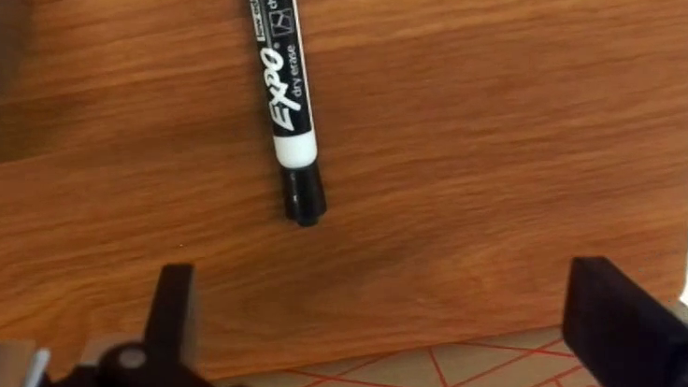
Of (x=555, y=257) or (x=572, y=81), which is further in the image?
(x=555, y=257)

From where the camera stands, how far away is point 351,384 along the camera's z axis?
1.061ft

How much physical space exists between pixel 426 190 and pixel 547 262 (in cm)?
7.0

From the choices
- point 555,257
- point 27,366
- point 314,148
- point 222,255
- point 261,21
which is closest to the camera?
point 27,366

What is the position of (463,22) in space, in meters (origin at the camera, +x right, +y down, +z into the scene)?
(0.047, -0.068, 0.284)

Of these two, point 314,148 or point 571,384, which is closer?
point 314,148

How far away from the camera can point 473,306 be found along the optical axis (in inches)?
13.09

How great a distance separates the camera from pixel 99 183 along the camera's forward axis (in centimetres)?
28.4

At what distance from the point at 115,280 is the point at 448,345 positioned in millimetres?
162

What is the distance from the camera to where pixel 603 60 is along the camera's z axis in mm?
298

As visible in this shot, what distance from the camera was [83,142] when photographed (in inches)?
10.91

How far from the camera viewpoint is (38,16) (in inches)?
10.10

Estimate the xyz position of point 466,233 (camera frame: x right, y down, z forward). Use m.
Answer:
(0.055, 0.018, 0.318)

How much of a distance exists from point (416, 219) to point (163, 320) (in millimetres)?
200

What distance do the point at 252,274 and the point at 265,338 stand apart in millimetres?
35

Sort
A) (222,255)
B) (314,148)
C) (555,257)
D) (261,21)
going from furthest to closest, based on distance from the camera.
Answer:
1. (555,257)
2. (222,255)
3. (314,148)
4. (261,21)

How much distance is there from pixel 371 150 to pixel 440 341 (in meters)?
0.105

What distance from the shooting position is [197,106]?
0.279m

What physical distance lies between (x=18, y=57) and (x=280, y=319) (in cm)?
16.2

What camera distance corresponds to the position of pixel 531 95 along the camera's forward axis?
0.299 meters

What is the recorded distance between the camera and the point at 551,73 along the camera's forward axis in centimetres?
29.7

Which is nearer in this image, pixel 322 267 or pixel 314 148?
pixel 314 148

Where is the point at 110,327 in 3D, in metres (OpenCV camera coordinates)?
(-0.109, 0.063, 0.309)
